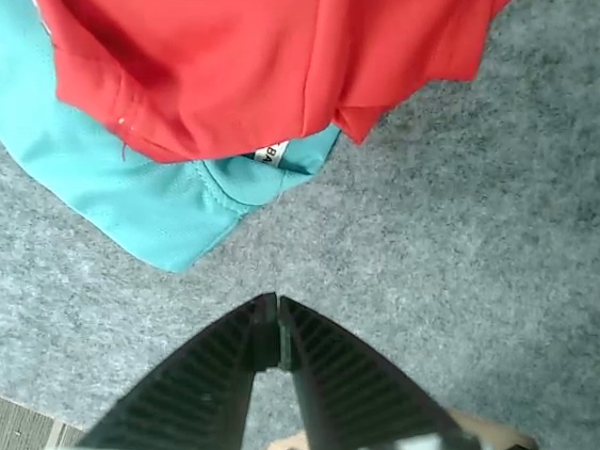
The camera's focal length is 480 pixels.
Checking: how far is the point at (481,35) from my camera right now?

roughly 17.4 cm

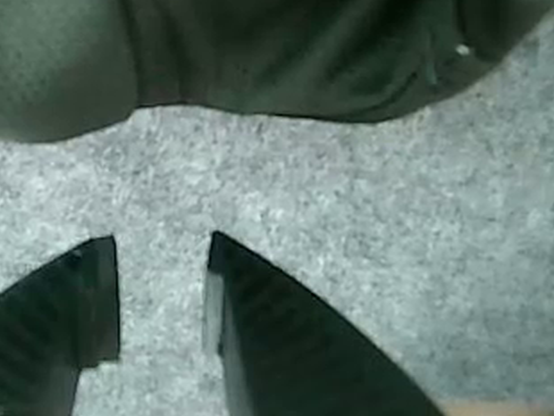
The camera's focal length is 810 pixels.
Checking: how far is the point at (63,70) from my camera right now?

roughly 9.9 cm

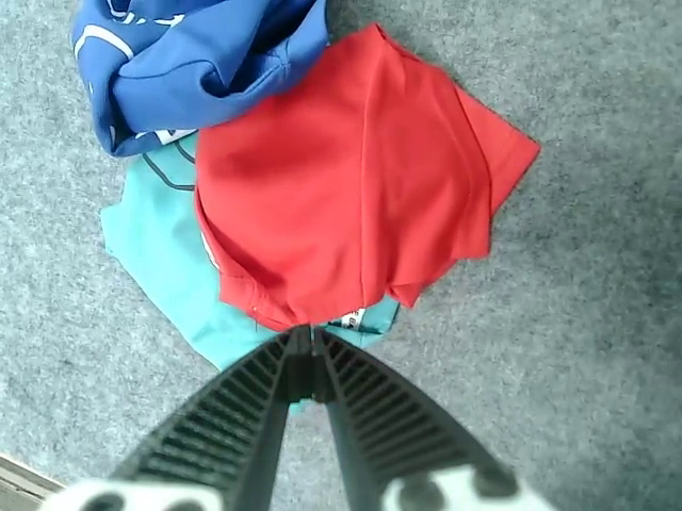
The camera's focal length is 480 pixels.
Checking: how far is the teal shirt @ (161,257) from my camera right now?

roughly 25.7 cm

